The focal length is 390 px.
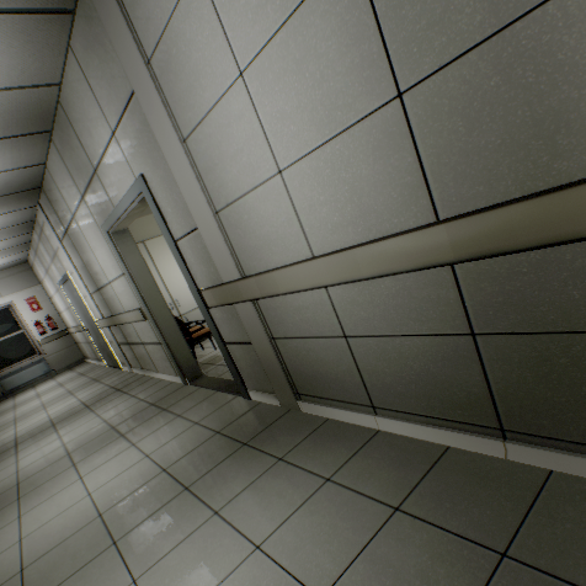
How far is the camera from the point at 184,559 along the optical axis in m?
1.97

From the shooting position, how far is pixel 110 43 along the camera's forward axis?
2986mm

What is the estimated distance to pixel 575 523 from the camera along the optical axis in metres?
1.28

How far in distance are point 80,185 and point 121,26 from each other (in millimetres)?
2679

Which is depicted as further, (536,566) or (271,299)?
(271,299)

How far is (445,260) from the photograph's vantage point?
1.54m

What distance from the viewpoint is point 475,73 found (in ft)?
4.16

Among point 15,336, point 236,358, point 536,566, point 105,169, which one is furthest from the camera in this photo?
point 15,336

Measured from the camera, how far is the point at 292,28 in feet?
5.72

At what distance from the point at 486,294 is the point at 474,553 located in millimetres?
977

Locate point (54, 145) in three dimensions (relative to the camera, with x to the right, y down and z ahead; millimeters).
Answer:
(-2785, -1699, 5042)

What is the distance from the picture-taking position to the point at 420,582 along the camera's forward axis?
131cm

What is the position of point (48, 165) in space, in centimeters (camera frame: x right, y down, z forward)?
(-321, -165, 565)

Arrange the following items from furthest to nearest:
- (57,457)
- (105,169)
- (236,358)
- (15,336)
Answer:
(15,336) > (57,457) > (105,169) > (236,358)

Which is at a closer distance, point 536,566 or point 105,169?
point 536,566

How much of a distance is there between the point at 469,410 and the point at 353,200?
114cm

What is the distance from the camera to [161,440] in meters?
3.70

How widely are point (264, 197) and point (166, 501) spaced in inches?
81.9

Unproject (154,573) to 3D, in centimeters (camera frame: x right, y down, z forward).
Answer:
(-71, 145, 196)

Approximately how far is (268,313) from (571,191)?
80.1 inches

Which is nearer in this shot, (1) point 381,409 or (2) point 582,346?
(2) point 582,346

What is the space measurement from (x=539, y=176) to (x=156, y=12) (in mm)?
2267

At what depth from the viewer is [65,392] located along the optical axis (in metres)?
8.57
